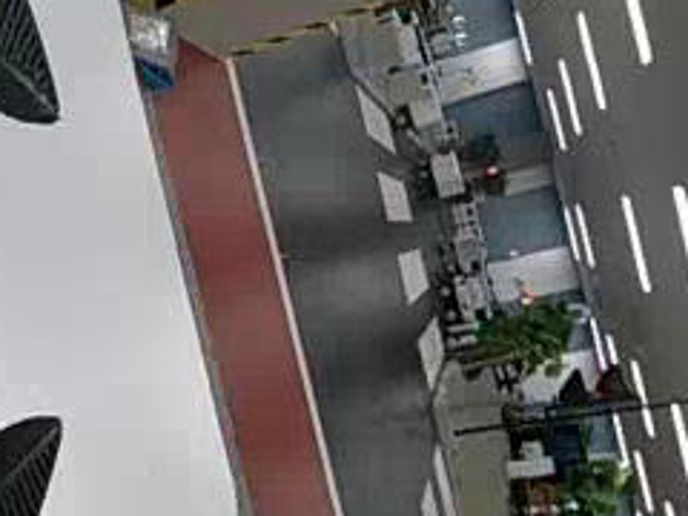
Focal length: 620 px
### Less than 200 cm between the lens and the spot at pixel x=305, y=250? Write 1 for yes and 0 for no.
0

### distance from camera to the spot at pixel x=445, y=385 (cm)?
733.7 cm.

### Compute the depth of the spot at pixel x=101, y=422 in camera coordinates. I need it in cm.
37.3 cm.

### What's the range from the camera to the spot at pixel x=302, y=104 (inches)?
181.1 in.

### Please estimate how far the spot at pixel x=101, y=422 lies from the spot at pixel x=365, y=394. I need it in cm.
402.2 cm.

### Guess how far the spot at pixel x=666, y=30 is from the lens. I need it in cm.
521.2 cm.

